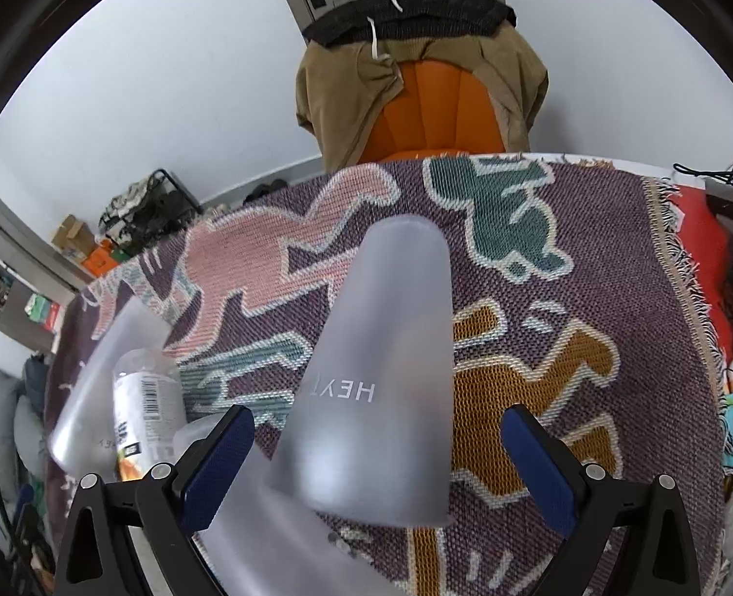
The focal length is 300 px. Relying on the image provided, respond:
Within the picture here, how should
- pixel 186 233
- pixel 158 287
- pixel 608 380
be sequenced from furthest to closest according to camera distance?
1. pixel 158 287
2. pixel 186 233
3. pixel 608 380

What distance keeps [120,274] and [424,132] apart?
29.74 inches

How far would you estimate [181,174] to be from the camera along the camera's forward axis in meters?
1.435

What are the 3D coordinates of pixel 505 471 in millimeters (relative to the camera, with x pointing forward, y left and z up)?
(130, -76, -93)

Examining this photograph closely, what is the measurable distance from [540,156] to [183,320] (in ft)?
1.177

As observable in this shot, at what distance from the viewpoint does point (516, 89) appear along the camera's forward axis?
0.473 m

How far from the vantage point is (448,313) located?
0.139 m

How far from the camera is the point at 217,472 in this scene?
0.073 metres

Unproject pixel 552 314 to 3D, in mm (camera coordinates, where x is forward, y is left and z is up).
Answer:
(165, -118, -8)

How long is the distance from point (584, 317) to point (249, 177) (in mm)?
1783

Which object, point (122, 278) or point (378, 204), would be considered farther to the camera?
point (122, 278)

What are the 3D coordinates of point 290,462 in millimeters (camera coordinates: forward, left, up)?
(96, 29, -60)

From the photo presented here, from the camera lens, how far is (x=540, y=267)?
183 mm

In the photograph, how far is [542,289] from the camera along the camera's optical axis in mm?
175

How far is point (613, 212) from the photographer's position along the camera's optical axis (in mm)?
170

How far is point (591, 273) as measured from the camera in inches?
6.65

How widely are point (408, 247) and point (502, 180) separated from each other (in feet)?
0.371

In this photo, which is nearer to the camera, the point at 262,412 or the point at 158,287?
the point at 262,412

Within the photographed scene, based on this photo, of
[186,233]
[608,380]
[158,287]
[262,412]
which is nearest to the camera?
[608,380]

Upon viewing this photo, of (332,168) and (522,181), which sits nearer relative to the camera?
(522,181)

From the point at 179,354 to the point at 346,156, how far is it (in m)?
0.654

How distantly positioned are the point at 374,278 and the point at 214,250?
0.597 feet

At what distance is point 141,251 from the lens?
1636 millimetres
